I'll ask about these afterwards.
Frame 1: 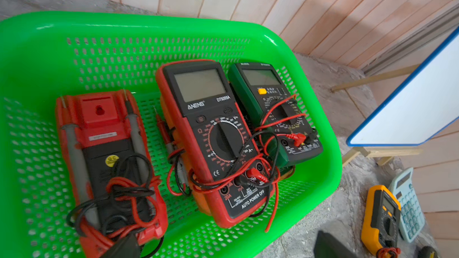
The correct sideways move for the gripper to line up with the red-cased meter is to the left.
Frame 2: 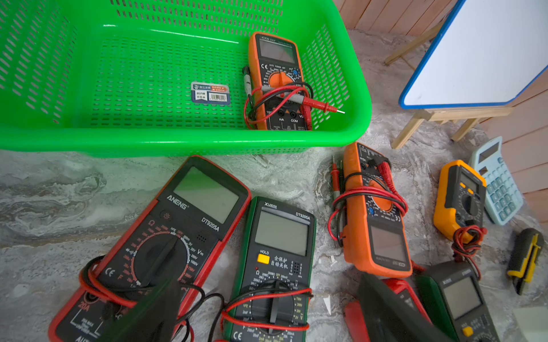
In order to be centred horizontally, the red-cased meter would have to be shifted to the left.
